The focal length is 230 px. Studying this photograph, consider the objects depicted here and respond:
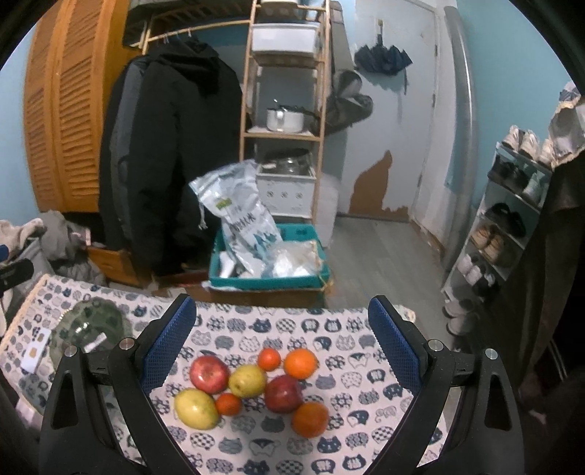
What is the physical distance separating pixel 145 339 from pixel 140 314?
19.28 inches

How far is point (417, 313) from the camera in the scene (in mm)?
945

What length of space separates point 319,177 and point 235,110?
442 millimetres

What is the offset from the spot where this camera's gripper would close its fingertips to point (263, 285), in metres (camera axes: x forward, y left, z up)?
(0.495, 0.056, -0.102)

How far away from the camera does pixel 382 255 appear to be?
4.454 ft

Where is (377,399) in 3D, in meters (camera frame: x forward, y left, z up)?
(0.317, -0.178, -0.307)

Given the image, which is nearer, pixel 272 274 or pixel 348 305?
pixel 272 274

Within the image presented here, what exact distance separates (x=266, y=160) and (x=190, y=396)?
2.837 ft

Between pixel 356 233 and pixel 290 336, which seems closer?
pixel 290 336

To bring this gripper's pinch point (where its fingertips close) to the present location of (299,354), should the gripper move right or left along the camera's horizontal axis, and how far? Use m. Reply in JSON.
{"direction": "right", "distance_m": 0.029}

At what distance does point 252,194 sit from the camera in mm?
717

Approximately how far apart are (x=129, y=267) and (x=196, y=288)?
38.0 cm

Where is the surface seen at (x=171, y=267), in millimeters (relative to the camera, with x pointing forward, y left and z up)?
(942, 512, -143)

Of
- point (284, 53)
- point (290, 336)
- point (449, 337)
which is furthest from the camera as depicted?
point (449, 337)

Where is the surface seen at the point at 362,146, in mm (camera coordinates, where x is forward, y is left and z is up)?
(1476, -581, 652)

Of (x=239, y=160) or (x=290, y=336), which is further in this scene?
(x=239, y=160)

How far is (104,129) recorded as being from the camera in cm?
53.5

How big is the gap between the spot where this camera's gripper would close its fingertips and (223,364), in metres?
0.299

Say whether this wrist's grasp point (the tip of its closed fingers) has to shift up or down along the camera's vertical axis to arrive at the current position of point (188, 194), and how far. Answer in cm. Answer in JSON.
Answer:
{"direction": "up", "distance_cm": 17.1}

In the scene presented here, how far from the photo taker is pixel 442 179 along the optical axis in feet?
4.457

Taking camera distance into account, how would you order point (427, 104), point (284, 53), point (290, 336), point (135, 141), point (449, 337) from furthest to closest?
point (427, 104) > point (449, 337) > point (284, 53) > point (135, 141) > point (290, 336)

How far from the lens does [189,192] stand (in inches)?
26.23

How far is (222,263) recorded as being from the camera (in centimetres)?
70.3

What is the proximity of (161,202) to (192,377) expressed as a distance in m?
0.522

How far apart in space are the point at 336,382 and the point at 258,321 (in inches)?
8.34

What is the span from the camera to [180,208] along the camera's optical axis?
2.355 ft

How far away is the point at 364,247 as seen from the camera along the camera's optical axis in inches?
56.40
